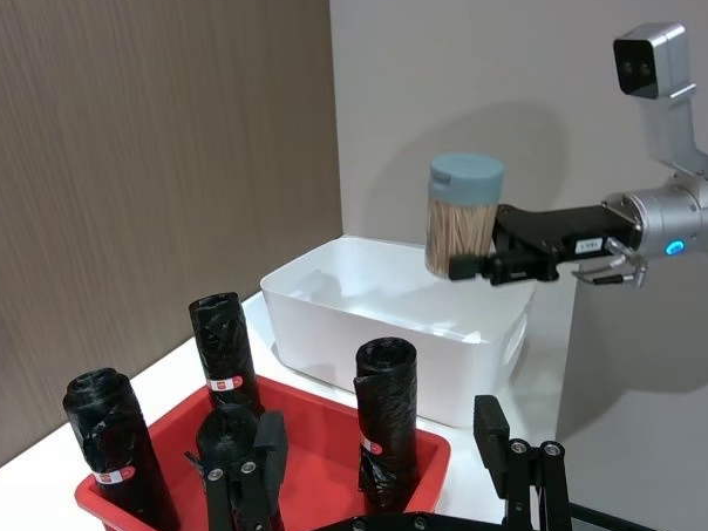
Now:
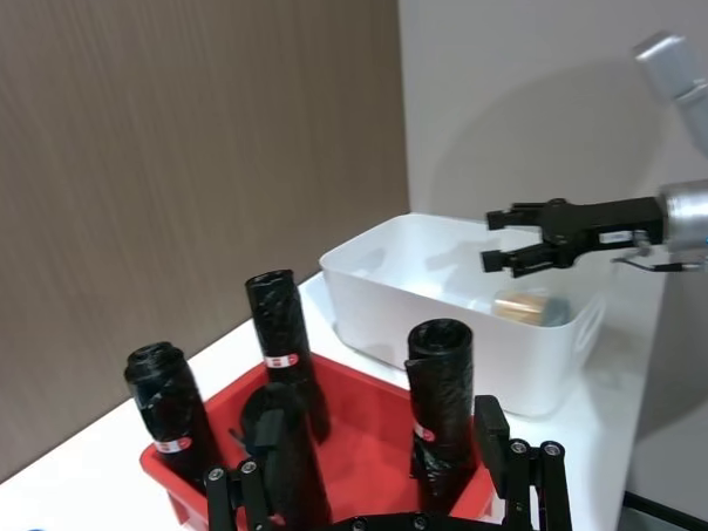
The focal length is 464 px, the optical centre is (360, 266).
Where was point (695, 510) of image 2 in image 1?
[605, 507]
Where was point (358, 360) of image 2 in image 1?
[299, 381]
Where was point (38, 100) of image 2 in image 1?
out of view
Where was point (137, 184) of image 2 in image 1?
[68, 205]
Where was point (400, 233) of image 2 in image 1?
[337, 256]
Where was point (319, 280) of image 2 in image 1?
[256, 303]
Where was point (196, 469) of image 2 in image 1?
[139, 500]
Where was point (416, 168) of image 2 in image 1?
[349, 192]
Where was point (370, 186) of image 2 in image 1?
[306, 210]
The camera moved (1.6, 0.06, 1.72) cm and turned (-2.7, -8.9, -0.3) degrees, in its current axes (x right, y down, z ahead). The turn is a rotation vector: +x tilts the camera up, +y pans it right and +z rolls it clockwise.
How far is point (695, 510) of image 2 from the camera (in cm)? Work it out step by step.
Match in image 1: (605, 507)
Lens distortion: small
Corrected for the turn = (605, 507) rotated by (2.7, 8.9, 0.3) degrees = (697, 504)
Parallax in y = 504 - 510 = -6 px, too small to triangulate
Estimated depth ≈ 97.5 cm
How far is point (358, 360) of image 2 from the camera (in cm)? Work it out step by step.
Match in image 1: (299, 381)
Lens distortion: small
Corrected for the turn = (299, 381) rotated by (2.7, 8.9, 0.3) degrees = (371, 357)
Parallax in x = 371 - 358 = 13 px
Pixels from centre = 371 - 360 = 11 px
Depth = (focal length × move right - pixels from centre × move ahead) / parallax = (464 × 1.6 - 11 × 1.72) / 13 = (742.4 - 18.92) / 13 = 723.48 / 13 = 55.7 cm
